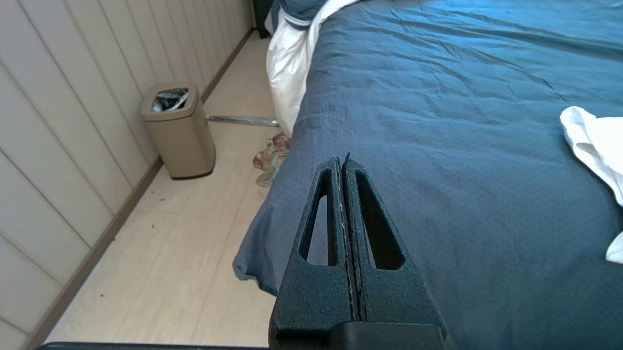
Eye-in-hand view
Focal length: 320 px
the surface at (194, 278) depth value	34.1 inches
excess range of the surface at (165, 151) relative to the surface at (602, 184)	27.7 inches
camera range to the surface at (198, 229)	38.5 inches
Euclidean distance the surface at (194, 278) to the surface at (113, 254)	10.8 inches
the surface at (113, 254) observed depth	36.6 inches
